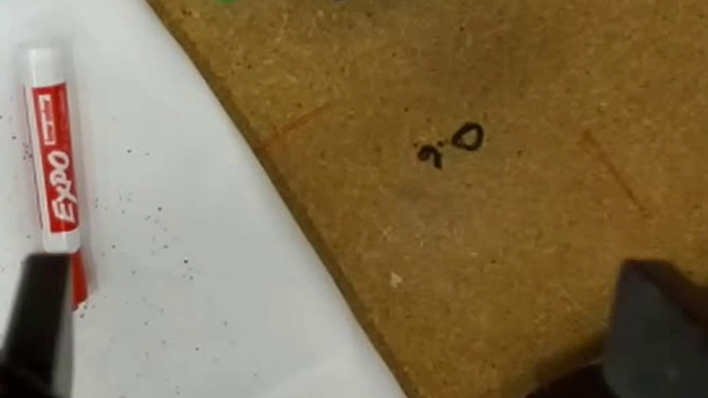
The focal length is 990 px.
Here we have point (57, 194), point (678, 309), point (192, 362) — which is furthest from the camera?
point (192, 362)

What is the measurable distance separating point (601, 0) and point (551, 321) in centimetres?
14.7

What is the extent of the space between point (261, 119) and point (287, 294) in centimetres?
8.0

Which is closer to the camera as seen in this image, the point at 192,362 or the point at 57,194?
the point at 57,194

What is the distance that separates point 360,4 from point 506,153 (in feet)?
0.310

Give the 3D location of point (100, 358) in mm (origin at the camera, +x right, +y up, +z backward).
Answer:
(-117, -74, -449)

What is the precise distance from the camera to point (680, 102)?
18.34 inches

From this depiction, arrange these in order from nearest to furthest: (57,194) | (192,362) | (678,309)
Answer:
(678,309) < (57,194) < (192,362)

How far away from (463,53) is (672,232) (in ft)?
0.427

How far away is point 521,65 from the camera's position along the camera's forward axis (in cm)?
44.6

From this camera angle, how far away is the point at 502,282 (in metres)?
0.477

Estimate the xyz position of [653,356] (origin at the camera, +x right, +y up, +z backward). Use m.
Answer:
(0.043, -0.023, -0.159)

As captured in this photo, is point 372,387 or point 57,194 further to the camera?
point 372,387

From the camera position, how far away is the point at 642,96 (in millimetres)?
461

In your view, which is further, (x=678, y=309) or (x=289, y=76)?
(x=289, y=76)

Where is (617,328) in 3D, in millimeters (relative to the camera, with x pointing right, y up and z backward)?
(41, -21, -172)

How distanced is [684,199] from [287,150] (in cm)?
18.0

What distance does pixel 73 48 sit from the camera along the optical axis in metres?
0.401

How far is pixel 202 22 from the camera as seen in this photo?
1.359ft

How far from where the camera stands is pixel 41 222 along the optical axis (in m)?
0.416

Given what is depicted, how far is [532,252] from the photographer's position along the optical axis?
0.475m

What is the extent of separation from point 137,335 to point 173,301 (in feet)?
0.079

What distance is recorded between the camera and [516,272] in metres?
0.477
